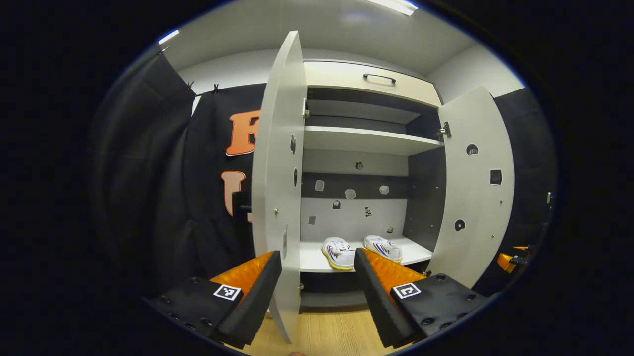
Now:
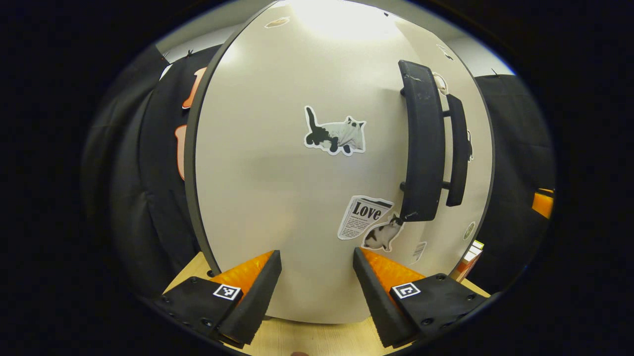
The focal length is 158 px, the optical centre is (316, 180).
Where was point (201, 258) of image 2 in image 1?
hidden
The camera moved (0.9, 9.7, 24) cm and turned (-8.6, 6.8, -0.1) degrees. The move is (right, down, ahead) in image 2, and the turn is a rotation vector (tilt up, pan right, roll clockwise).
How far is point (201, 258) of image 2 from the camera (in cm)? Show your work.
In image 1: hidden, so can't triangulate
Depth by eye ≈ 50.7 cm
